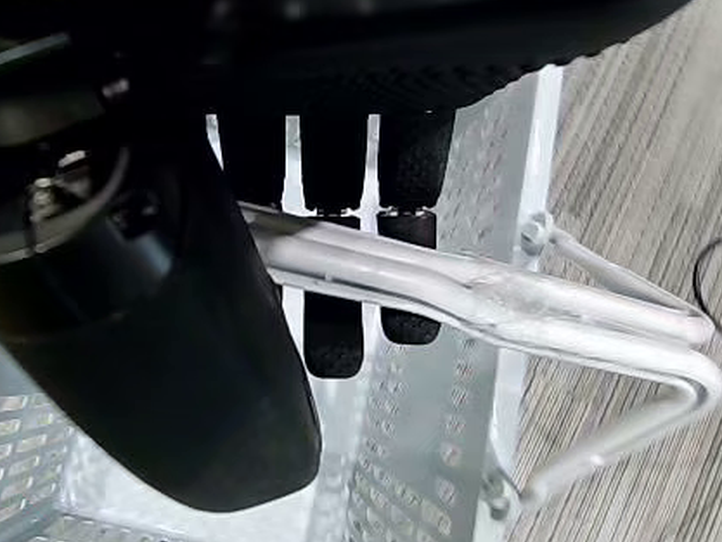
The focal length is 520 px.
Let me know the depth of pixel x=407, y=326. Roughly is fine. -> 13 centimetres
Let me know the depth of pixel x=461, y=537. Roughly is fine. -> 25 centimetres
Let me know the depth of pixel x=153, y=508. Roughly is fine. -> 42 centimetres
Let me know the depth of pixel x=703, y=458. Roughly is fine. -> 65 centimetres
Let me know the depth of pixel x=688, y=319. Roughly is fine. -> 13 centimetres
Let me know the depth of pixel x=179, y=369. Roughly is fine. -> 6 centimetres
